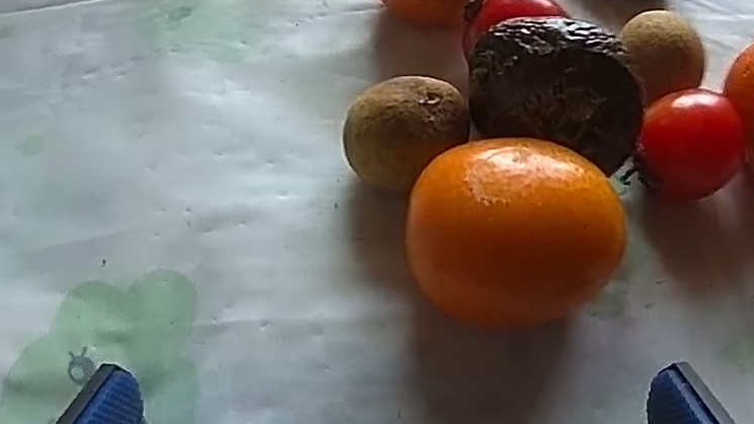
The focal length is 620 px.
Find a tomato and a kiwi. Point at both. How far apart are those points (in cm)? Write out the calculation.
Tomato: pixel (691, 141), depth ≈ 12.7 cm
Kiwi: pixel (404, 131), depth ≈ 12.6 cm
Offset across the image ≈ 6.4 cm
Depth offset = 12.7 - 12.6 = 0.1 cm
Straight-line distance = √(offset across the image² + depth offset²) = √(6.4² + 0.1²) = 6.4 cm
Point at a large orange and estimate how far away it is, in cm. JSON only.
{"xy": [514, 232], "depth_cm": 10.1}
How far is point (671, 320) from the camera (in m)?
0.12
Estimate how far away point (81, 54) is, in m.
0.17
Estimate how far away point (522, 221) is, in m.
0.10
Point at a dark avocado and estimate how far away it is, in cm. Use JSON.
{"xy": [554, 90], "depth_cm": 11.8}
